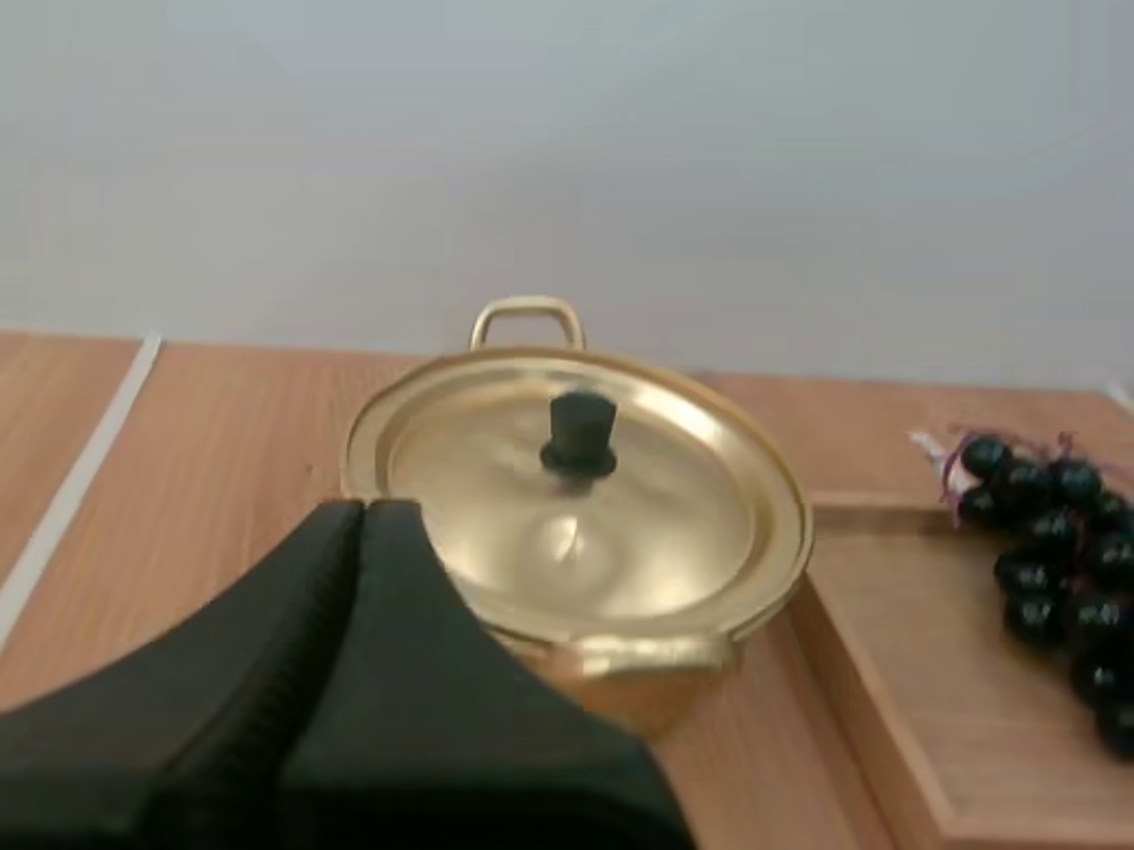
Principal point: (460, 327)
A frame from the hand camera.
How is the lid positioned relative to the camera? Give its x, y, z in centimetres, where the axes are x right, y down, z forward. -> (4.9, 5.9, 29.1)
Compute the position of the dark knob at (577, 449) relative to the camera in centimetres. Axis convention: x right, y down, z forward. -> (4.1, 4.3, 29.6)
